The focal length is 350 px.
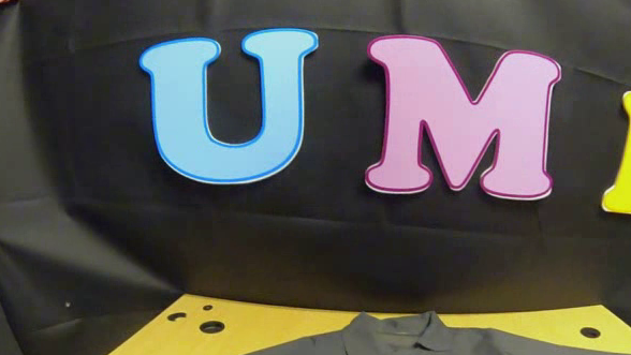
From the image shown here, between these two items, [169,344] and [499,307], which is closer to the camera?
[169,344]

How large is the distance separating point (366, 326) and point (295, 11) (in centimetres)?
69.7

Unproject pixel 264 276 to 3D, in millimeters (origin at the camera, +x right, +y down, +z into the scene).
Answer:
(-109, 238, 700)

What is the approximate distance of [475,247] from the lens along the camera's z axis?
0.62m

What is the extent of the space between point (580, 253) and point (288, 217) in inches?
25.81

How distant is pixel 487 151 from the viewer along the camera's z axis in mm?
575

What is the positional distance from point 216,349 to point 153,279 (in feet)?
1.04

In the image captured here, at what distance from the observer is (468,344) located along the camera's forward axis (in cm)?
53.9

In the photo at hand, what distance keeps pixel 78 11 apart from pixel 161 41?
291 millimetres

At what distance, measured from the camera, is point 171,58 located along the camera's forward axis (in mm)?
587

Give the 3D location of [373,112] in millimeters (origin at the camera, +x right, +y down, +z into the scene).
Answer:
(102, -132, 589)

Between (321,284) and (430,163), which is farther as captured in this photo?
(321,284)

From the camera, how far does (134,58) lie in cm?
59.6

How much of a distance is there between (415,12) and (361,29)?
0.11m

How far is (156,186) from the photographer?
2.155ft

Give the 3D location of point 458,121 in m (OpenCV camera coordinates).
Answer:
(0.253, -0.118, 0.569)

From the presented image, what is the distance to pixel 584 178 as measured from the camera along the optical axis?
55.4cm

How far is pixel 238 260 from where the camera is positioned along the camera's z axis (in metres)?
0.69

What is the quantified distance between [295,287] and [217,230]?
0.720 feet

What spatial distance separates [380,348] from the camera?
0.54 metres
